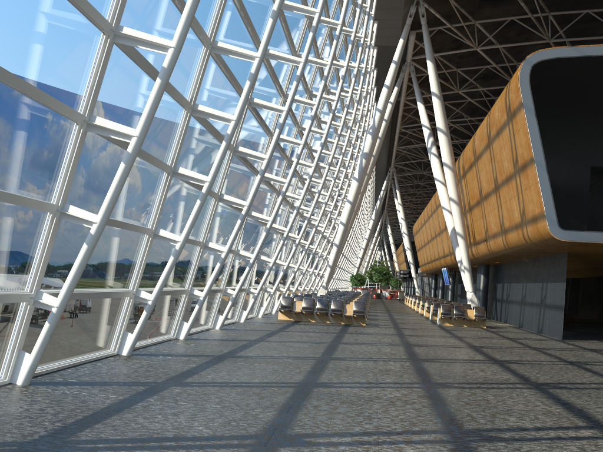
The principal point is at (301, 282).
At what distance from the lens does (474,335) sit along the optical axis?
1743cm

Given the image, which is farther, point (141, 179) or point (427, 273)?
point (427, 273)

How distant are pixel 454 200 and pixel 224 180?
16.3 metres

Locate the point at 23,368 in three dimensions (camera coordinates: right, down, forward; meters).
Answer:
(-3.41, 1.05, 6.37)

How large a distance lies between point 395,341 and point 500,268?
51.1 ft

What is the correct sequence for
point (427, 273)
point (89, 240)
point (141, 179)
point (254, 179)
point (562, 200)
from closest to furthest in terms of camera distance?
point (89, 240) → point (141, 179) → point (254, 179) → point (562, 200) → point (427, 273)

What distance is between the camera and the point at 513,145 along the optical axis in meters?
16.2

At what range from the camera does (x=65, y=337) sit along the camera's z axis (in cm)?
745

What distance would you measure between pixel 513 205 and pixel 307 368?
11780 millimetres

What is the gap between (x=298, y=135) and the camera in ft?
57.3

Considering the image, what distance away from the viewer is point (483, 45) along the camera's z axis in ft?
110

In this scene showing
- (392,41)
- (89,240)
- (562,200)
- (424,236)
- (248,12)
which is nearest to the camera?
(89,240)

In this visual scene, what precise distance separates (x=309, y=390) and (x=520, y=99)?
11891 mm

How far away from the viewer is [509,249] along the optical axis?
19487 mm

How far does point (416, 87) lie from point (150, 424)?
28.8m

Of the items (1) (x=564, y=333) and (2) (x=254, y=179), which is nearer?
(2) (x=254, y=179)

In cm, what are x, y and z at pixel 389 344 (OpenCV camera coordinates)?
(226, 159, 1334)

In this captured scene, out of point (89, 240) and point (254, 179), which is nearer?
point (89, 240)

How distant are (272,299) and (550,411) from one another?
1633 centimetres

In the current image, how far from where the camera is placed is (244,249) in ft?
50.6

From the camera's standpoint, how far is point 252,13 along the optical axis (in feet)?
34.1

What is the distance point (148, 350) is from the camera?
32.0 ft

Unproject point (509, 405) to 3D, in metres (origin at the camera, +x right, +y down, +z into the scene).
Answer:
(2.74, 1.63, 6.86)
